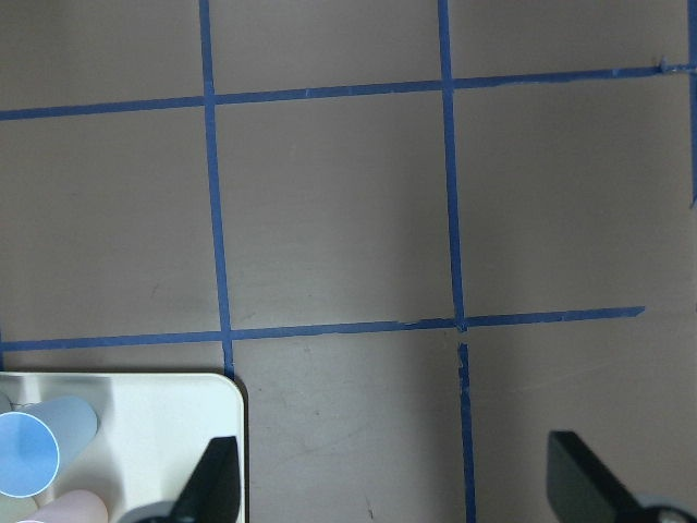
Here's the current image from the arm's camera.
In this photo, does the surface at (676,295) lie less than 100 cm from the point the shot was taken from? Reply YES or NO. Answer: YES
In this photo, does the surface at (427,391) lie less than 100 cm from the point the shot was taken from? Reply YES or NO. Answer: YES
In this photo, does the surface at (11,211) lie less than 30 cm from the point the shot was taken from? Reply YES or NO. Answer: NO
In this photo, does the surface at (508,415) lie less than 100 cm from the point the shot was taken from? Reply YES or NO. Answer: YES
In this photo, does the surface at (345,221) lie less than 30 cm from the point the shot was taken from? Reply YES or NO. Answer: NO
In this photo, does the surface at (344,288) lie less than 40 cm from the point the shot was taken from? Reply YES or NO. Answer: NO
